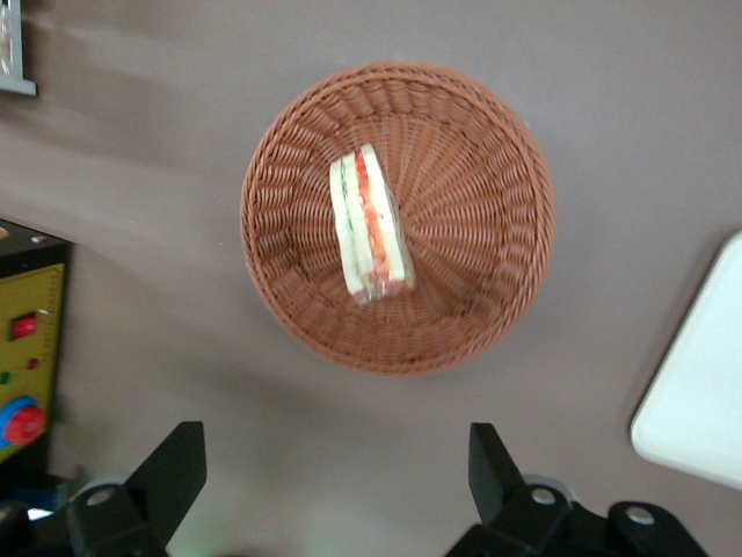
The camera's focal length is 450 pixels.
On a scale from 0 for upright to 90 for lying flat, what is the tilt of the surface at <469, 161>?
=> 81°
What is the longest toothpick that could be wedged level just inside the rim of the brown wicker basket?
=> 27.6 centimetres
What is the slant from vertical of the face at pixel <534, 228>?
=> 26°
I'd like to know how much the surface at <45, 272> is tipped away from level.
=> 88°
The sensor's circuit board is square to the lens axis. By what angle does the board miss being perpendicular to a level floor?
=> 75°
